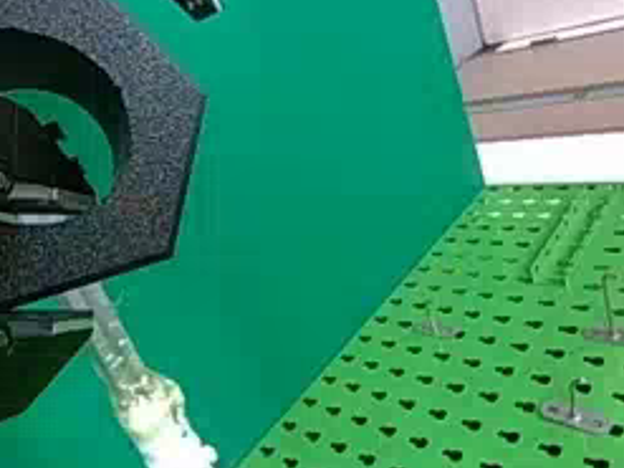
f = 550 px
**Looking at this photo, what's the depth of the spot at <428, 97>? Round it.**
Somewhere near 1.06 metres.

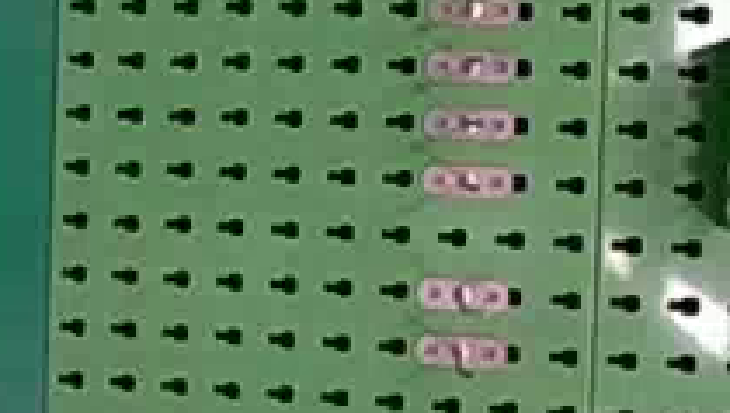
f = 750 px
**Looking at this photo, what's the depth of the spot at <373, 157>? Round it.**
Somewhere near 0.67 metres.

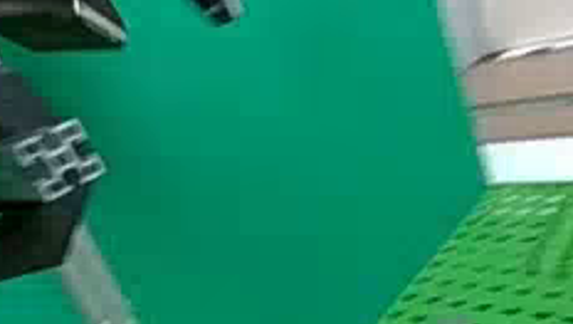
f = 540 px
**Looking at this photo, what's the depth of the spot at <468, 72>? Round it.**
Somewhere near 2.48 metres.

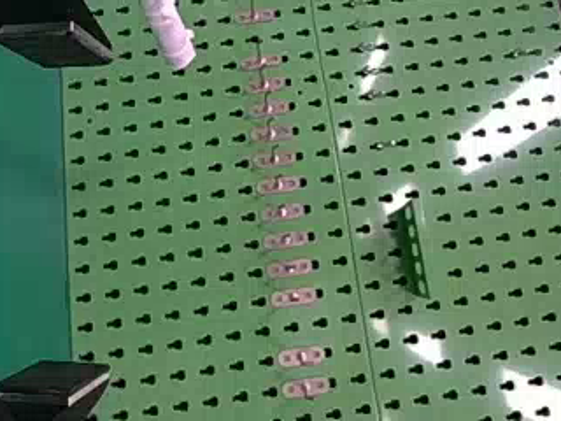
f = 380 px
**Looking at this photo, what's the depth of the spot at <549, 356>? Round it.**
Somewhere near 0.62 metres.

